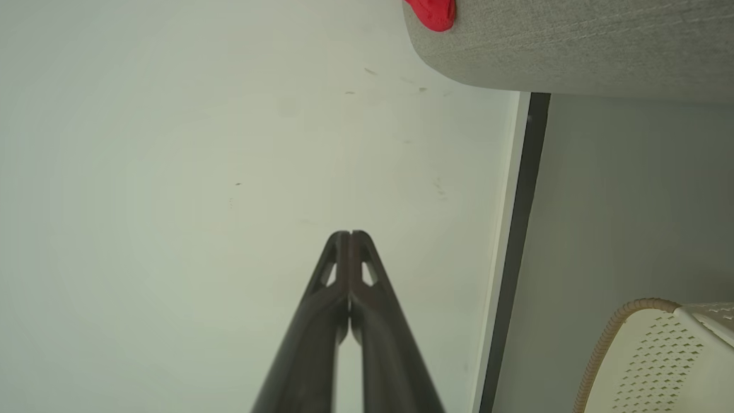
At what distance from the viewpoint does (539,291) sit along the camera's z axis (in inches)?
28.10

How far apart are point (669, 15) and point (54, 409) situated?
48.42 inches

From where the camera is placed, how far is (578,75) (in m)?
0.24

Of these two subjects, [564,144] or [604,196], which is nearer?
[604,196]

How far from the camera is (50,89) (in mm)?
531

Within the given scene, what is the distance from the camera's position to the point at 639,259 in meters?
0.49

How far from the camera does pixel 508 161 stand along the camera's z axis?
0.68 meters

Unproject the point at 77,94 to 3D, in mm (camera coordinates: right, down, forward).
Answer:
(-465, -181, 540)

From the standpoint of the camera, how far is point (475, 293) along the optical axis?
31.14 inches

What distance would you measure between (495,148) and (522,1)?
1.579 feet

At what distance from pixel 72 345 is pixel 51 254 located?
230 millimetres

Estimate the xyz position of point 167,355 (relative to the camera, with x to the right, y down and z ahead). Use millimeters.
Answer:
(-456, 340, 741)

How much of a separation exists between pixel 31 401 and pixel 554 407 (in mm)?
1205

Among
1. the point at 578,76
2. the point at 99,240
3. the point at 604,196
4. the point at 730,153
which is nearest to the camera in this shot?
the point at 578,76

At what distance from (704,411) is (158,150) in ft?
2.94

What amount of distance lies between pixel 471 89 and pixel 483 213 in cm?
24.8

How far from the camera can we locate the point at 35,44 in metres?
0.51

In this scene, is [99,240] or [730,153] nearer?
[730,153]

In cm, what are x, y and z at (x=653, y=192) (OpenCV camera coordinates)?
(40.1, -2.0, 47.1)

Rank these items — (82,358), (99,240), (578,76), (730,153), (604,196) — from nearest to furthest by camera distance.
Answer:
(578,76), (730,153), (604,196), (99,240), (82,358)

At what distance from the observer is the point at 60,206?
23.39 inches

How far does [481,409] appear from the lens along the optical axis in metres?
0.92

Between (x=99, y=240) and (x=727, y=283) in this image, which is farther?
(x=99, y=240)
